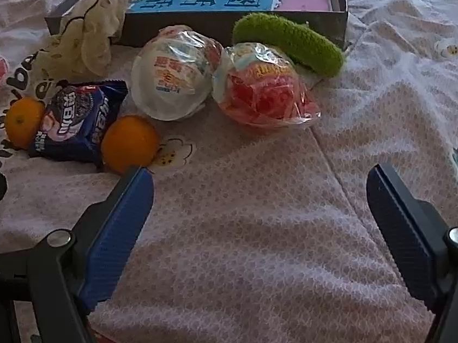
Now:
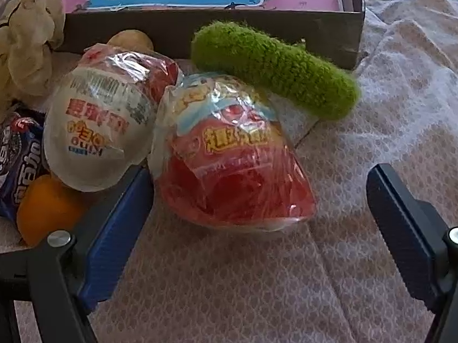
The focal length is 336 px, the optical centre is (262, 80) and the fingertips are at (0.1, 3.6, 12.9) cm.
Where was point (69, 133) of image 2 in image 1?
[156, 78]
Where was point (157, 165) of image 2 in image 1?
[219, 94]
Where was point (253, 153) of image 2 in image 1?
[283, 77]
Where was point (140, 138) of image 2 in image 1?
[203, 84]
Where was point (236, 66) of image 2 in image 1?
[266, 37]
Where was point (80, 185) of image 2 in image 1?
[161, 115]
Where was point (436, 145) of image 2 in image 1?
[400, 94]
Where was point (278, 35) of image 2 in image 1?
[291, 19]
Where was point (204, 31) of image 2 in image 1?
[245, 18]
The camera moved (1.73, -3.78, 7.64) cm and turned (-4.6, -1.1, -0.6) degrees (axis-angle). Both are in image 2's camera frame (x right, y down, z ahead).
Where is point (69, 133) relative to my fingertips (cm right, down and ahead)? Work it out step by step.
Same point in image 1: (156, 78)
Lens distortion: too large to triangulate
Depth by eye ≈ 11.2 cm
Right of the camera ≈ -7.4 cm
Down from the camera ≈ 2.0 cm
From the fingertips = (right, down, depth) - fingertips = (-7.4, 2.0, 11.2) - (0.1, 3.6, 12.9) = (-7.5, -1.6, -1.7) cm
Between the fingers? no
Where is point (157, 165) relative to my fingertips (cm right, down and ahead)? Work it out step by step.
Same point in image 1: (219, 94)
Lens distortion: small
With the camera's turn undone = (219, 94) rotated by (4.6, 1.1, 0.6) degrees = (226, 67)
Parallax in y = 67 - 165 = -98 px
Pixels from centre = 67 - 80 = -13 px
Depth = (focal length × move down - pixels from centre × move ahead) / parallax = (336 × (-3.78) - (-13) × 7.64) / (-98) = (-1270.08 - (-99.32)) / (-98) = -1170.76 / (-98) = 11.9 cm
Right of the camera ≈ -3.9 cm
Down from the camera ≈ 3.2 cm
From the fingertips = (right, down, depth) - fingertips = (-3.9, 3.2, 11.9) - (0.1, 3.6, 12.9) = (-4.0, -0.4, -1.0) cm
Between the fingers? maybe
